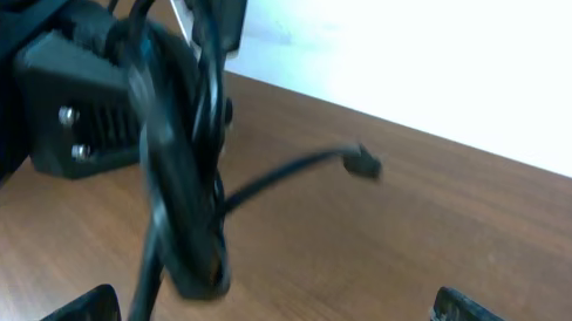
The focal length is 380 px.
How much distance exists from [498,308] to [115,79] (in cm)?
48.4

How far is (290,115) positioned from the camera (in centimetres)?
82.8

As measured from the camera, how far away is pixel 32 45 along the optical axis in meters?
0.139

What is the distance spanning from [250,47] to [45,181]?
1.805ft

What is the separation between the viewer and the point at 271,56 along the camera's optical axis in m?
0.883

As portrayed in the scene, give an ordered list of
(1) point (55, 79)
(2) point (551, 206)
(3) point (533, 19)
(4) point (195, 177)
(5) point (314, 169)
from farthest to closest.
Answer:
(5) point (314, 169) > (2) point (551, 206) > (3) point (533, 19) > (1) point (55, 79) > (4) point (195, 177)

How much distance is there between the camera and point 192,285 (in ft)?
0.376

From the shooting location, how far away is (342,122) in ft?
2.545

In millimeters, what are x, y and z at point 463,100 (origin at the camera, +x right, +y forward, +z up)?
(285, 621, 96)

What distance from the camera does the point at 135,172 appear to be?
0.773 metres

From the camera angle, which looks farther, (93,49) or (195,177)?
(93,49)

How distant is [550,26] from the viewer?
484 mm

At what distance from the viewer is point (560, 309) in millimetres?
434

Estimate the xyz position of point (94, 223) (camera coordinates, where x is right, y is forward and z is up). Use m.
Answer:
(-0.351, 0.680, -0.115)

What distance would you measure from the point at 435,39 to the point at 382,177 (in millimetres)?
230

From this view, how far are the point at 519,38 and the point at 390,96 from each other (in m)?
0.237

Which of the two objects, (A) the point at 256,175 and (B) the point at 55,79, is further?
(A) the point at 256,175

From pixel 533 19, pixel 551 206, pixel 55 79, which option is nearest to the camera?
pixel 55 79

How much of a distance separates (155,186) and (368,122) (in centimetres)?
68.9

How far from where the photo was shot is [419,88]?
0.664 metres

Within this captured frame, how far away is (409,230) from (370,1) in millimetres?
370

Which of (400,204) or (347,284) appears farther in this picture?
(400,204)

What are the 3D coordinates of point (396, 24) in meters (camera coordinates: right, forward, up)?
(0.178, 0.623, 0.219)
